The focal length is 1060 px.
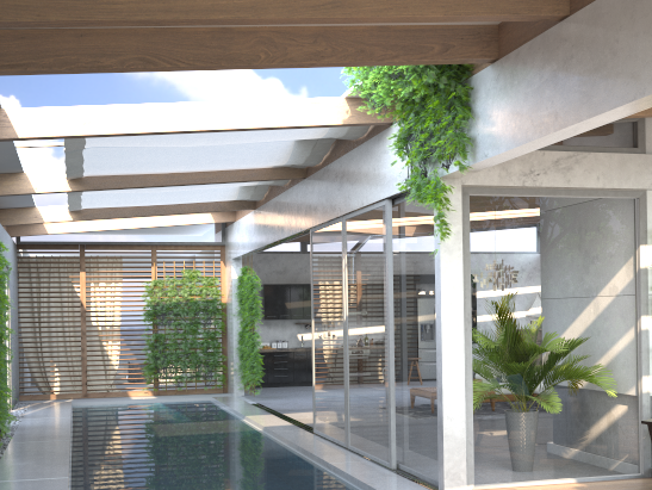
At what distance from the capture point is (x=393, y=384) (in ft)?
34.6

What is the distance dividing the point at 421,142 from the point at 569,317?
81.0 inches

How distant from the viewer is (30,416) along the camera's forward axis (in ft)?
57.0

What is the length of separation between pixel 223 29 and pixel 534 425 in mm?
4378

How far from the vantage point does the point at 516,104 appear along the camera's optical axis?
24.6 ft

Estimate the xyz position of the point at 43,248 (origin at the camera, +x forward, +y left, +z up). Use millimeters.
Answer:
(21491, 5576, -91)

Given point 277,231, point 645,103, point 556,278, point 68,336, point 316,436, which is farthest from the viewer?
point 68,336

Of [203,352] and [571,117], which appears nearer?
[571,117]

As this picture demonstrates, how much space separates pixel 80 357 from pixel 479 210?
47.4 feet

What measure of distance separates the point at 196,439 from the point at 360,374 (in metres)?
3.49

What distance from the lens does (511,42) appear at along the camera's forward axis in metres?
7.63

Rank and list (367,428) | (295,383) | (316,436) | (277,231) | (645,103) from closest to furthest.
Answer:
(645,103) → (367,428) → (316,436) → (277,231) → (295,383)

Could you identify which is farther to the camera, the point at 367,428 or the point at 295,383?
the point at 295,383

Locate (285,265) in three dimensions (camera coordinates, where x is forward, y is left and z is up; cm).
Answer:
(2426, 91, -47)

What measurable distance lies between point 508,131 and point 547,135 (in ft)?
2.19

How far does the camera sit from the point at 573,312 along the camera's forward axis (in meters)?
9.39

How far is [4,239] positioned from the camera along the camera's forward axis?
1758 centimetres

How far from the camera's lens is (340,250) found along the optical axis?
1262cm

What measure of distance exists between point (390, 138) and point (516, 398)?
8.56 feet

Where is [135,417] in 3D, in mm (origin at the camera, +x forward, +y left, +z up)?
(17558, 3133, -2855)

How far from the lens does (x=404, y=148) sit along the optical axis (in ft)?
31.8

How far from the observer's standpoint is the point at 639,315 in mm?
9522

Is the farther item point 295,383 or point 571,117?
point 295,383
